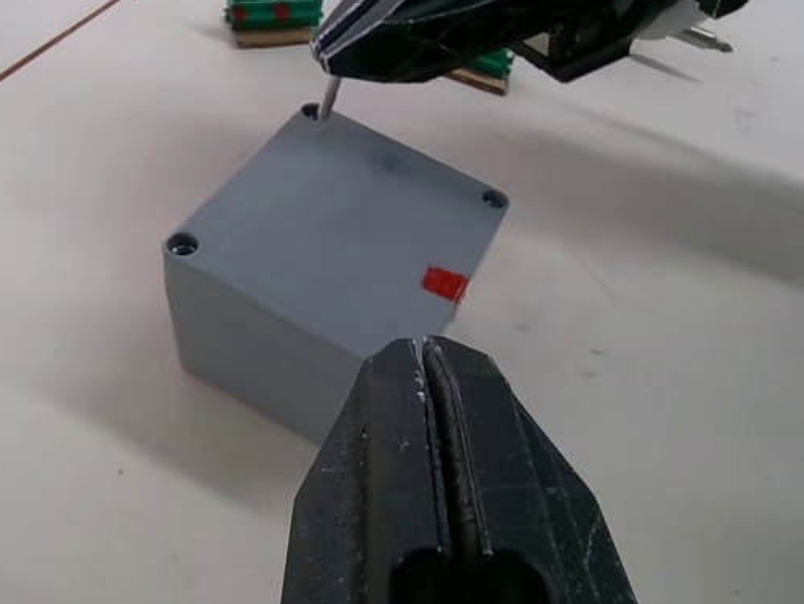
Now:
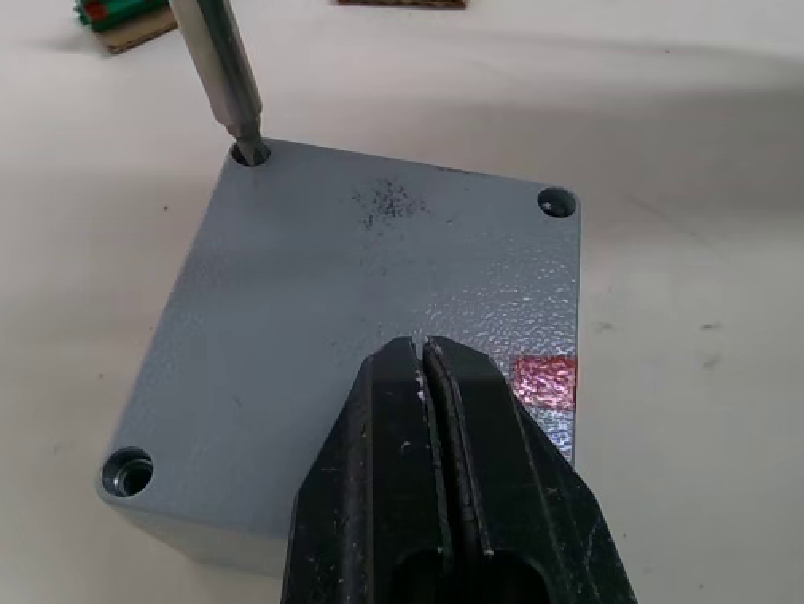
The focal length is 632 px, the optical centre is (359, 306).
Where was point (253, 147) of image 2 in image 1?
[318, 109]
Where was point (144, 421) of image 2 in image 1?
[201, 224]
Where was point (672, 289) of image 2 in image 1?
[581, 321]
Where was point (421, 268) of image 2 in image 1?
[395, 206]
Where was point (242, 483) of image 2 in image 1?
[247, 273]
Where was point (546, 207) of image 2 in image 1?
[489, 204]
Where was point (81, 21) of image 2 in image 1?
[226, 19]
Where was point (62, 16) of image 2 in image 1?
[212, 13]
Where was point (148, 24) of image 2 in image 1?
[271, 36]
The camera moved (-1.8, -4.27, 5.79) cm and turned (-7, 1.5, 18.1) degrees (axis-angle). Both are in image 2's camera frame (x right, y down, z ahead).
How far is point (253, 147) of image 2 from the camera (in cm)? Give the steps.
Same point in image 1: (318, 109)
Lens distortion: small
Without the rotation = (318, 109) rotated by (7, -1.5, -18.1) degrees = (225, 48)
Parallax in y = 48 - 147 = -99 px
Pixels from centre = 48 - 306 = -258 px
Depth = (focal length × move down - pixels from centre × move ahead) / parallax = (632 × (-4.27) - (-258) × 5.79) / (-99) = (-2698.64 - (-1493.82)) / (-99) = -1204.82 / (-99) = 12.2 cm
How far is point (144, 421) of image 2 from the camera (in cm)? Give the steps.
Same point in image 1: (201, 224)
Lens distortion: small
Without the rotation = (201, 224) rotated by (7, -1.5, -18.1) degrees = (150, 202)
Parallax in y = 202 - 421 = -219 px
Pixels from centre = 202 - 306 = -104 px
Depth = (focal length × move down - pixels from centre × move ahead) / parallax = (632 × (-4.27) - (-104) × 5.79) / (-219) = (-2698.64 - (-602.16)) / (-219) = -2096.48 / (-219) = 9.6 cm
